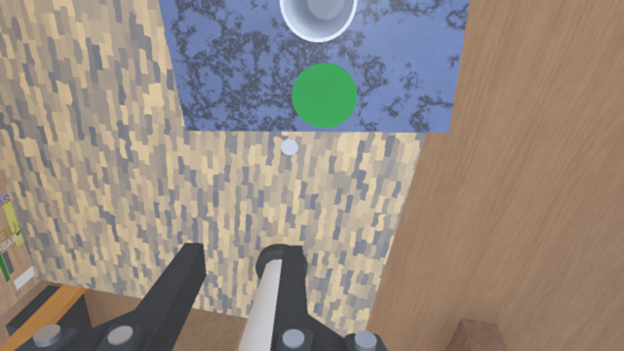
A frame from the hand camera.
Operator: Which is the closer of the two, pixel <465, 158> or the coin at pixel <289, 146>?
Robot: The nearer one is the coin at pixel <289, 146>.
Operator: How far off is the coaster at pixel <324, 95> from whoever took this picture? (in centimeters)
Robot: Roughly 46.2 cm.
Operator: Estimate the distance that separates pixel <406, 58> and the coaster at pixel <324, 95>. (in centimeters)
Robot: They're about 11.2 cm apart.
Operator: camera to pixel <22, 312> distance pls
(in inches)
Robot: That's 77.2 in.
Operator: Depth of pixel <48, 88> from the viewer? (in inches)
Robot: 20.0 in from the camera.
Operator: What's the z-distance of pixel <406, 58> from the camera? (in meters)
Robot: I'd say 0.434 m.
